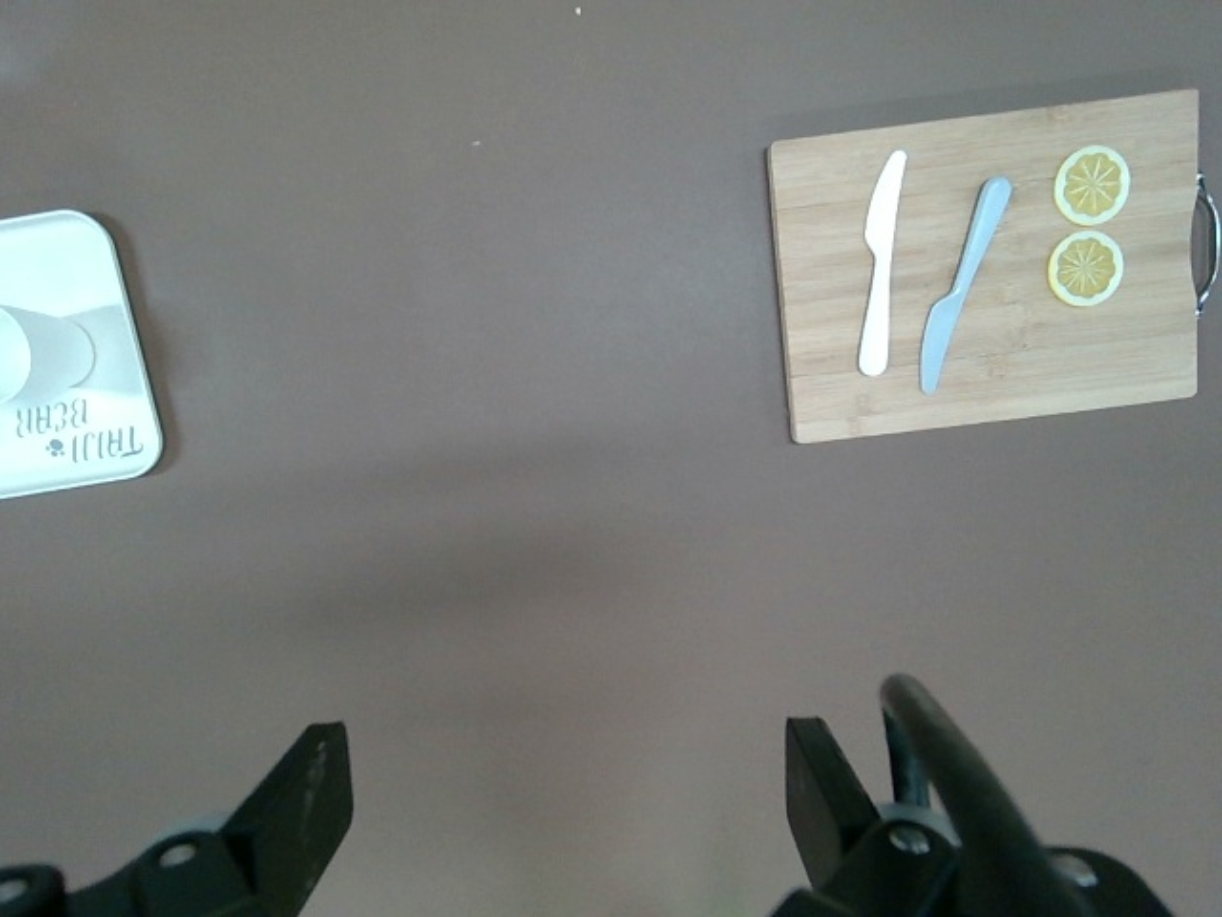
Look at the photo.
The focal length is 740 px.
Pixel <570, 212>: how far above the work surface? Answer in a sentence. Its height is 0 mm.
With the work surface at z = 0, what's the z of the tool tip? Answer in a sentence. I'd estimate 463 mm.
